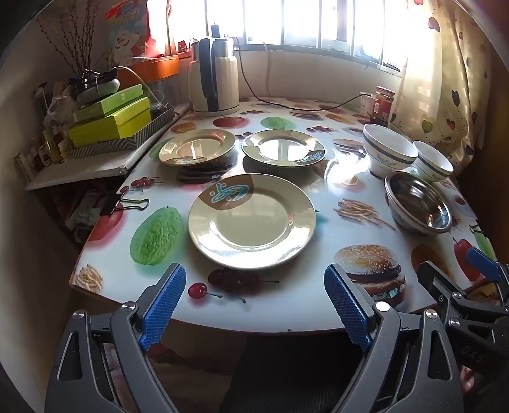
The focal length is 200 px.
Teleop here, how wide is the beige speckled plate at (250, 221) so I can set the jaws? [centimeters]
approx. 14.5 cm
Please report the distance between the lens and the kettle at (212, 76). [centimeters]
approx. 37.7 cm
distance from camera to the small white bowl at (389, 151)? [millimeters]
approx. 231 mm
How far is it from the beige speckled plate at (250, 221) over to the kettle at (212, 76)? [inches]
approx. 14.9 in
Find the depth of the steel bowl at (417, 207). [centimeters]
approx. 23.0 cm
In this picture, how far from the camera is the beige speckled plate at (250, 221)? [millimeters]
approx. 228 mm
